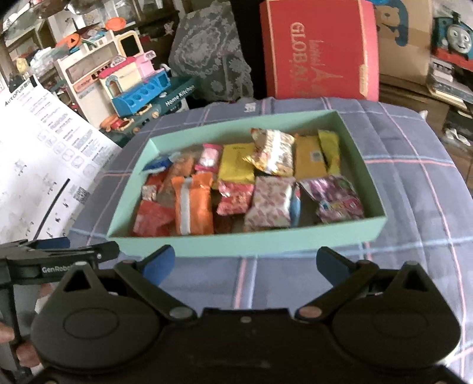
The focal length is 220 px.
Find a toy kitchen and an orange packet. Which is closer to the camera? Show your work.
Toy kitchen: pixel (139, 86), depth ≈ 79.3 cm
Orange packet: pixel (194, 204), depth ≈ 30.3 cm
Compare the depths: 30.3 < 79.3
Closer: orange packet
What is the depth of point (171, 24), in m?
0.984
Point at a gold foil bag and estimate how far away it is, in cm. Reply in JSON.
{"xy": [273, 152], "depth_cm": 32.9}
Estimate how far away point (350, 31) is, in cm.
42.8
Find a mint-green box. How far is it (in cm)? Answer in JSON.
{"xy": [236, 244], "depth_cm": 25.8}
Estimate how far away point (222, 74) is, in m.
0.932
